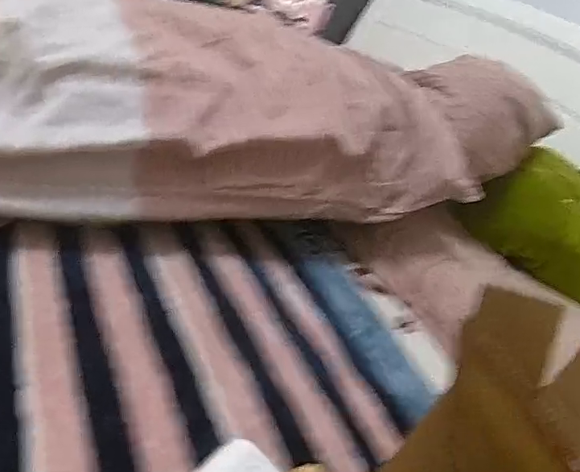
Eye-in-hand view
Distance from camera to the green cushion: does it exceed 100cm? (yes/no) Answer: no
